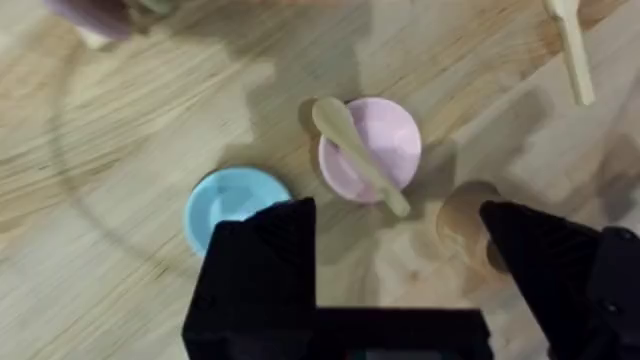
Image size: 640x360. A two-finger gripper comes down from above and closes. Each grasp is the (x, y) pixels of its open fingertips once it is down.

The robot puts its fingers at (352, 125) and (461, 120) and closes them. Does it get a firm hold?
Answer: No

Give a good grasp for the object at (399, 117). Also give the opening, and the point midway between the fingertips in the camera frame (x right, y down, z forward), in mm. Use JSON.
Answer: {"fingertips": [[340, 201], [398, 97]], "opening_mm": 90, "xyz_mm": [39, -25, 278]}

